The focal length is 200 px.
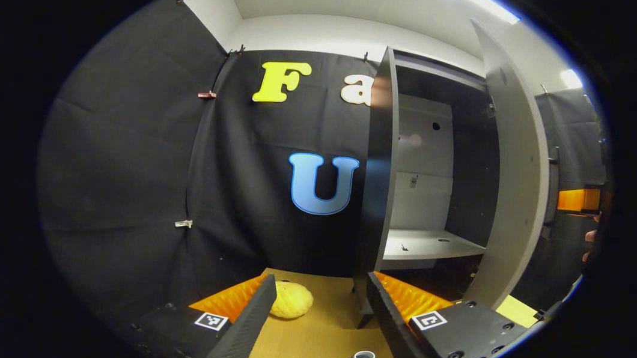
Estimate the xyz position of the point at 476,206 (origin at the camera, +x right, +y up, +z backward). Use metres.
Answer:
(0.533, -0.098, -0.479)

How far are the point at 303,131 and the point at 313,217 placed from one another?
0.462 m

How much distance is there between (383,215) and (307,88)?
0.821m

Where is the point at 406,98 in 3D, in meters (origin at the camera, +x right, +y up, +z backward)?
(0.373, 0.395, -0.693)

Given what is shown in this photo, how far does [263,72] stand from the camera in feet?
2.892

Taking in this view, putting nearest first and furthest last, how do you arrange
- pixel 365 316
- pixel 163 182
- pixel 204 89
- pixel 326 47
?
1. pixel 365 316
2. pixel 163 182
3. pixel 204 89
4. pixel 326 47

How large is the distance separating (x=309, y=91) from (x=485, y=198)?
93.5 cm

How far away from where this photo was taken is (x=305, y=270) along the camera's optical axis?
2.855 feet

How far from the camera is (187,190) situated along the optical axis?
763 millimetres

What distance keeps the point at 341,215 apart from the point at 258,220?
391 mm

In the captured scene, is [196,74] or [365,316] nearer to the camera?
[365,316]

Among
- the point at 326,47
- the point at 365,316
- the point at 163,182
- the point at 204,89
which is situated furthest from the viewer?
the point at 326,47

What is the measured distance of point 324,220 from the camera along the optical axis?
867 millimetres

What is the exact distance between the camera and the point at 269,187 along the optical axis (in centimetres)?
86.5

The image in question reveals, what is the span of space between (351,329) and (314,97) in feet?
3.721

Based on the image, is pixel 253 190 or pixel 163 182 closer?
pixel 163 182

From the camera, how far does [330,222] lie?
86.7 cm

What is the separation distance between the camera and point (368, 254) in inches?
18.69

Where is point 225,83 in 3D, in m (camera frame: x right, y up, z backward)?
(-0.517, 0.609, -0.853)

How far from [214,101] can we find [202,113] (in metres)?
0.093

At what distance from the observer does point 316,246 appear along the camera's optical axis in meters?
0.867

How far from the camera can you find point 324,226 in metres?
0.867
